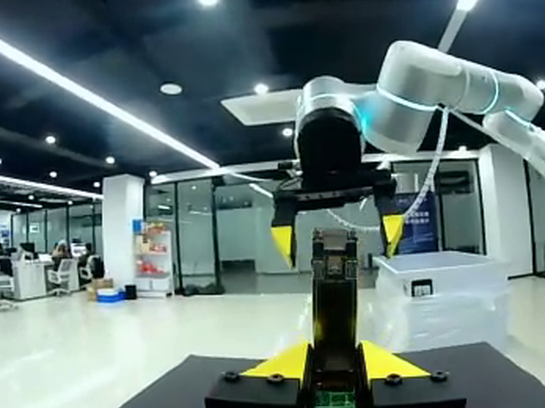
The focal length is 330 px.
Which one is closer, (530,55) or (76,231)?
(530,55)

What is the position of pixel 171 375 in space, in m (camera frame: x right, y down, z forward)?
(-0.225, 0.345, 0.600)

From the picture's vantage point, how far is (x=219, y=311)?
15.192 feet

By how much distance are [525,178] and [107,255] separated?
781.8 cm

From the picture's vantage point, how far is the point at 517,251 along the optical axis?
4236 millimetres

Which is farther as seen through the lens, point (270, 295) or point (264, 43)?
point (270, 295)

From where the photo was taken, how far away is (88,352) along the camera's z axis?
2809 millimetres

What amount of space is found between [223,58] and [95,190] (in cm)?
484.1

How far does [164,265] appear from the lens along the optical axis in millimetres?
5933

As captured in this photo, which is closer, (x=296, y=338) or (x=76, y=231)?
(x=296, y=338)

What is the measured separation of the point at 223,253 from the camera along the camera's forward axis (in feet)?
19.39

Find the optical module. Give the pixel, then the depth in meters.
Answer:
[335, 286], 0.112 meters

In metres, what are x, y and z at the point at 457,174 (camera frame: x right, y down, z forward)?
(3.135, -0.536, 5.008)

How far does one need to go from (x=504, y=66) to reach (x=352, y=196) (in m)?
3.48

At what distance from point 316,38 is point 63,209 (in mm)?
6656

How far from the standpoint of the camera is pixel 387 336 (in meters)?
2.55

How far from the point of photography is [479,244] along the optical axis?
4.69 metres

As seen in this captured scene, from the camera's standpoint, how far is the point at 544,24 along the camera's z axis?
5.887 ft
